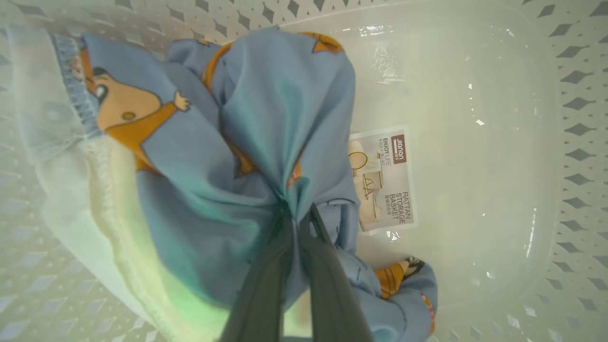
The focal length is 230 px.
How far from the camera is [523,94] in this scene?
11.2cm

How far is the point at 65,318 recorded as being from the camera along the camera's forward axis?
0.098 metres

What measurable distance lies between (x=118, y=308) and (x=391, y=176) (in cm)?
16.1

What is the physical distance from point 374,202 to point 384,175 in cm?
1.7

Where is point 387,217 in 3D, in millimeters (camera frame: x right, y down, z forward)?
(48, 29, 135)

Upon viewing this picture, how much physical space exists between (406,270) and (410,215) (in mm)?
30

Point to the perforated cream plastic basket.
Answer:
[565, 118]

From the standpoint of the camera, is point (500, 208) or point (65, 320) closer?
point (65, 320)

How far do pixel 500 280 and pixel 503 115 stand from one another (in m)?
0.094

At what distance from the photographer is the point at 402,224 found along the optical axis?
0.442ft

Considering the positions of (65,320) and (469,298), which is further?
(469,298)

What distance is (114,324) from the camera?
11.4cm

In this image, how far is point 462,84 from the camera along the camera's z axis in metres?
0.119

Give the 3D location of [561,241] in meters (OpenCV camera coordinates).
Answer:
(0.141, 0.041, 0.121)

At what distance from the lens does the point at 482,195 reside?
5.00 inches

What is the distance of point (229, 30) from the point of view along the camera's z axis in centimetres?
10.1

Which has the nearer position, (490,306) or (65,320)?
(65,320)

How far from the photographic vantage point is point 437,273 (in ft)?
0.446
